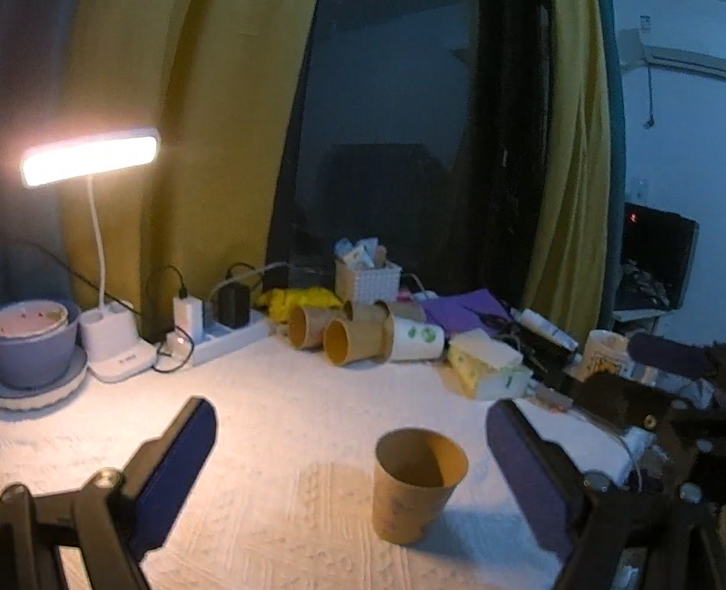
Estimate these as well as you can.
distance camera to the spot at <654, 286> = 1.53 meters
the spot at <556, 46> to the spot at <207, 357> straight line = 1.76 meters
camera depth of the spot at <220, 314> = 0.60 meters
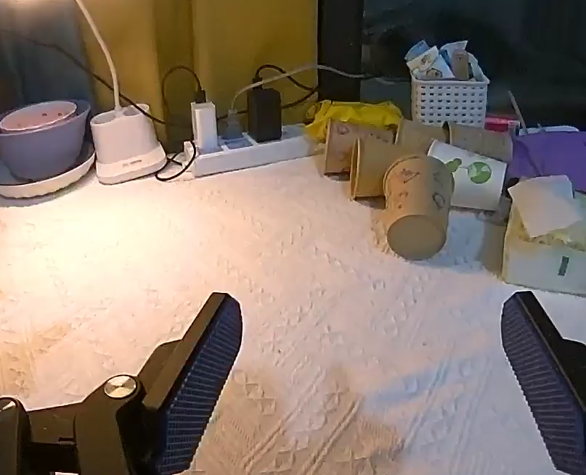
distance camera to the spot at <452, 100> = 0.56 meters
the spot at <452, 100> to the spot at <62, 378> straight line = 0.56 meters
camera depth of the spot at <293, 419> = 0.27 meters
